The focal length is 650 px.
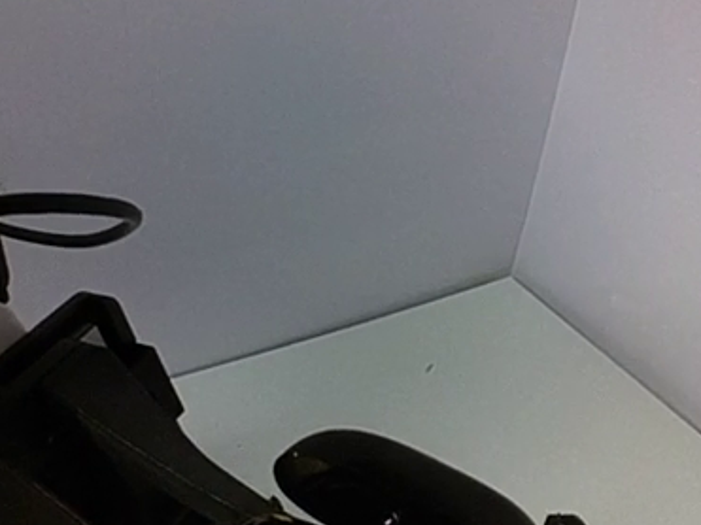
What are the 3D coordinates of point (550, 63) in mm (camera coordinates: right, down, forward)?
(217, -216, 660)

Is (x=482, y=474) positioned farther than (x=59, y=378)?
Yes

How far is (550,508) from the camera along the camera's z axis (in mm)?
520

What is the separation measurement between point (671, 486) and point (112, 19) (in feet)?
2.03

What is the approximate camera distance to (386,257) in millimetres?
684

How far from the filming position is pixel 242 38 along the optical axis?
1.551ft

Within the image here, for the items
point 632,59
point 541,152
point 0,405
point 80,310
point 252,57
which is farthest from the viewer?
point 541,152

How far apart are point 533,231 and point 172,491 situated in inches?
27.48

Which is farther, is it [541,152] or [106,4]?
[541,152]

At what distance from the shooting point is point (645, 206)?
62.8 cm

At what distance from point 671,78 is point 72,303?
58.0cm

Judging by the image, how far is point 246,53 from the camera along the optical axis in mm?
482

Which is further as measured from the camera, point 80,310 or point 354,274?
point 354,274

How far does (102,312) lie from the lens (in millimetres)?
183

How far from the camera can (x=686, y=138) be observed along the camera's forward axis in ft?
1.85

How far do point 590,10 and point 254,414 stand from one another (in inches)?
20.99

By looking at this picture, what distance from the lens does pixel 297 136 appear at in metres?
0.55

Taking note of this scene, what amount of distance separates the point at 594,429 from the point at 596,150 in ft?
0.98

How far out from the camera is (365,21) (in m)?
0.52

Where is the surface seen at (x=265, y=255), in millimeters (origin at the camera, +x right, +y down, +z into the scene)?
(-79, -6, 598)

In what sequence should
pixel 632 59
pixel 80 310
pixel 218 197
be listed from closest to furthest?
pixel 80 310, pixel 218 197, pixel 632 59

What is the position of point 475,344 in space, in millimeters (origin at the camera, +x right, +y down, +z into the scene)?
(136, 91, 701)
